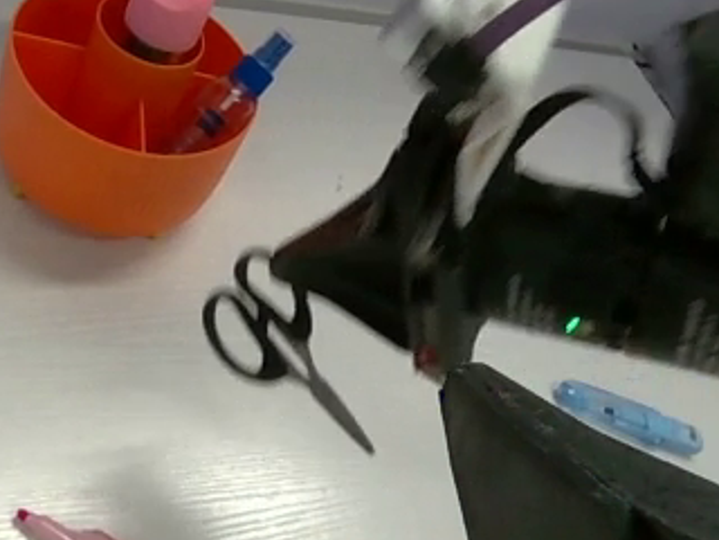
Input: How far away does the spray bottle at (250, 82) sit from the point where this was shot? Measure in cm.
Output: 50.6 cm
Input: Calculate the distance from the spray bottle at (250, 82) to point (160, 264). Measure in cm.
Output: 12.4 cm
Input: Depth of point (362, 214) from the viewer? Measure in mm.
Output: 352 mm
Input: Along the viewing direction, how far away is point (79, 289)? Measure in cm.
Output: 49.6 cm
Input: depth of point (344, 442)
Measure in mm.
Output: 523 mm
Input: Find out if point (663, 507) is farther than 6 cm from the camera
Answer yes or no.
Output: Yes
